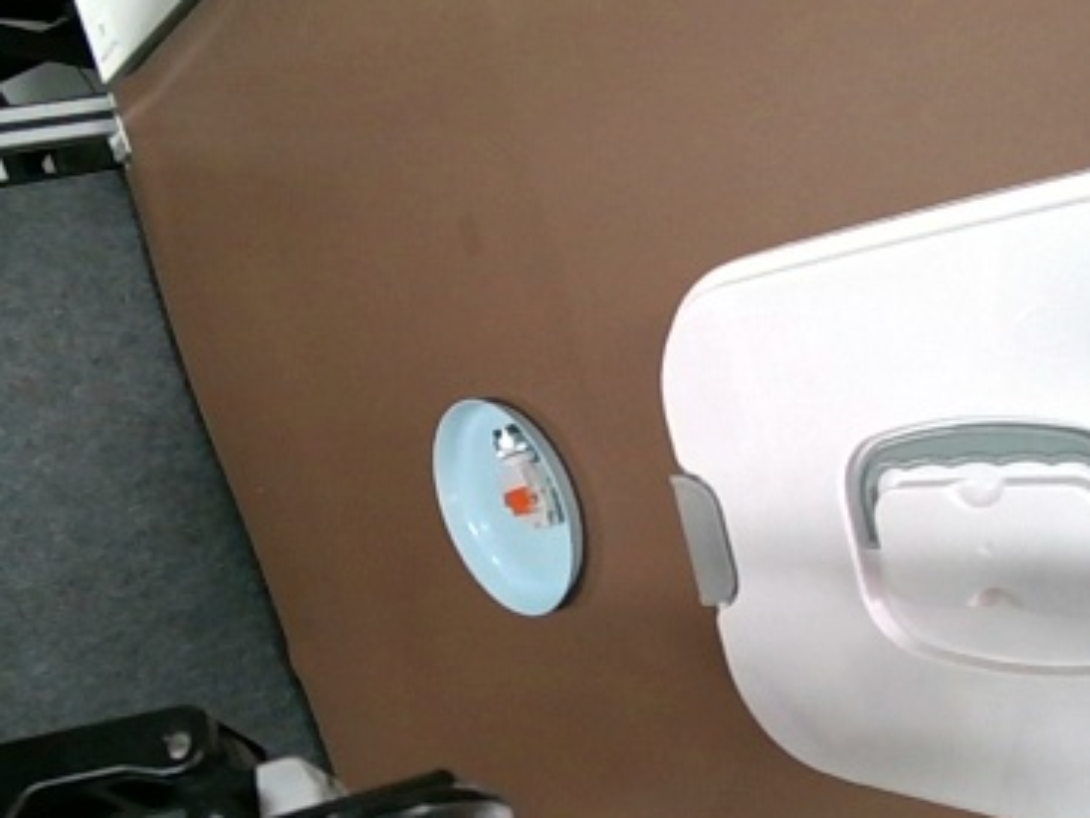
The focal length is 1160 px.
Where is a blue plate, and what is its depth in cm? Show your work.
Position in the image: (509, 509)
Opposite edges: (468, 402), (551, 610)
Apparent size = sqrt((551 - 468)^2 + (610 - 402)^2) = 224 px
Real size: about 18.1 cm
Depth = focal length * real size / apparent size = 1160 * 18.1 / 224 = 93.7 cm
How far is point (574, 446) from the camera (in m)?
0.867
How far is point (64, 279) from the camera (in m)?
1.362
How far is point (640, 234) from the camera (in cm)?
73.2
